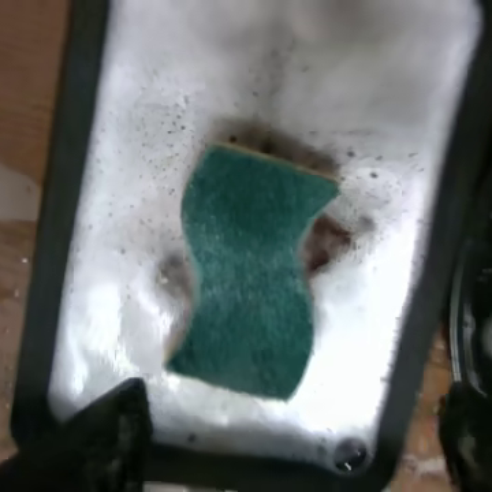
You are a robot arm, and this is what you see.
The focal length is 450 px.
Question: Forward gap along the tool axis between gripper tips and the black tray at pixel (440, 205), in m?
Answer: 0.152

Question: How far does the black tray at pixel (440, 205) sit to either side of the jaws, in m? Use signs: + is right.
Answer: +0.078

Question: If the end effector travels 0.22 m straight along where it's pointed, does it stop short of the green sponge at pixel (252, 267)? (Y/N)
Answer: N

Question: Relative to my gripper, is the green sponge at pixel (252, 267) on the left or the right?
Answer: left

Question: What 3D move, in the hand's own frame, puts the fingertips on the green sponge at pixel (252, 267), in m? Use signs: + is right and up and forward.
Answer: -0.020, -0.030, +0.116

